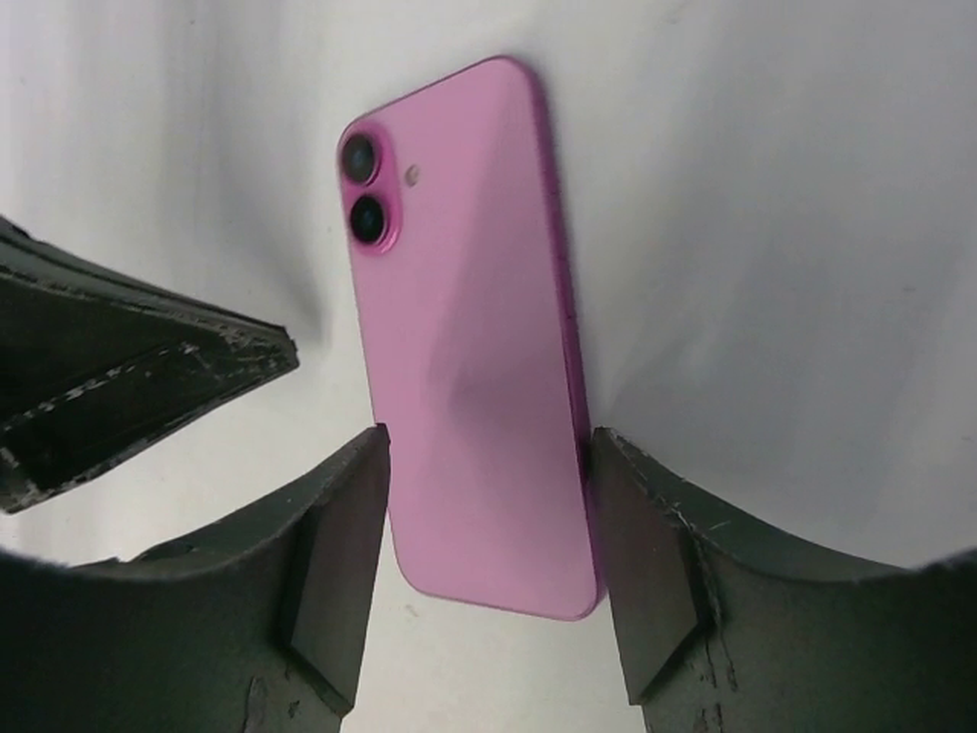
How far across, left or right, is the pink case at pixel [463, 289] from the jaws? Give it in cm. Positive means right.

-0.8

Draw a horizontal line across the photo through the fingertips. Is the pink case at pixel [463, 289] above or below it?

above

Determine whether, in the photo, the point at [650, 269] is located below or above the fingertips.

above

